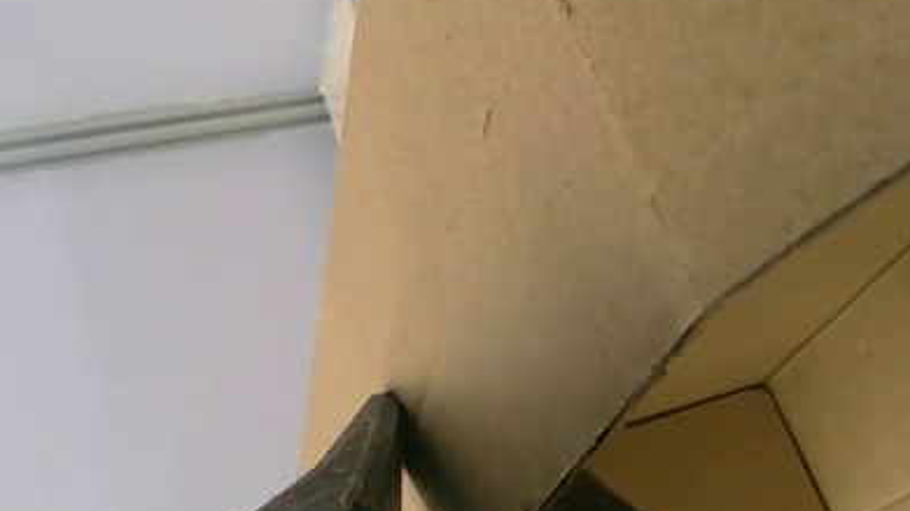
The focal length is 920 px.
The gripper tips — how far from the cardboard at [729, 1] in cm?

Roughly 9.2 centimetres.

